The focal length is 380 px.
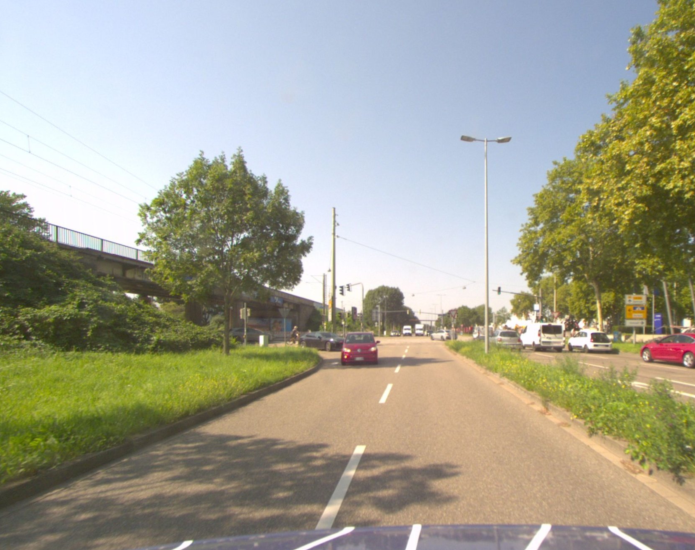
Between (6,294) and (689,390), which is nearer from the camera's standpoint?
(689,390)

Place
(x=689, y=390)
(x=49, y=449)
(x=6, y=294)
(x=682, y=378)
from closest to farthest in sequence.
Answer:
(x=49, y=449)
(x=689, y=390)
(x=682, y=378)
(x=6, y=294)

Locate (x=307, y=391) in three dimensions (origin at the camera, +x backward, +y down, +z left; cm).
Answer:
(-1058, 323, 101)

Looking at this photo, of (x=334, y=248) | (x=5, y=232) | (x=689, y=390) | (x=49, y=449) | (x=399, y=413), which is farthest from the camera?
(x=334, y=248)

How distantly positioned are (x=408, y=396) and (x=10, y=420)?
702 cm

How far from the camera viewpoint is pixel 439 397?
854 cm

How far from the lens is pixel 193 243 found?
1597 centimetres

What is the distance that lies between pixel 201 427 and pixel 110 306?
11741 mm

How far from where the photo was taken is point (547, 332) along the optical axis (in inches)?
955

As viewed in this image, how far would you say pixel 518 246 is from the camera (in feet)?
103

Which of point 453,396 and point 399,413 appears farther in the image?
point 453,396

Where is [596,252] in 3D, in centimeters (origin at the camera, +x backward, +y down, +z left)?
(-3056, -212, -2177)

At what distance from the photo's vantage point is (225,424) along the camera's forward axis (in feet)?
23.9

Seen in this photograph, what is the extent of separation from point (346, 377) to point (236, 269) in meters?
8.39

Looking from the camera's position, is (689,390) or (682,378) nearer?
(689,390)

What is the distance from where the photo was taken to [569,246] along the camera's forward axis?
2677 cm

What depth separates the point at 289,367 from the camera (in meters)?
14.1

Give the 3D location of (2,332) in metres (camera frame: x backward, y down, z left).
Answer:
(-14.16, 2.00, 10.57)

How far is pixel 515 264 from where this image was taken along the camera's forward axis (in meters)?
32.4

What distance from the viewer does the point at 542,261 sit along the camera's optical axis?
30677 mm

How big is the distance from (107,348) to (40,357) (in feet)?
6.56

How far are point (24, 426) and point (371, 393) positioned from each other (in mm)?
6345

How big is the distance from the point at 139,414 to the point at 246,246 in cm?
1313
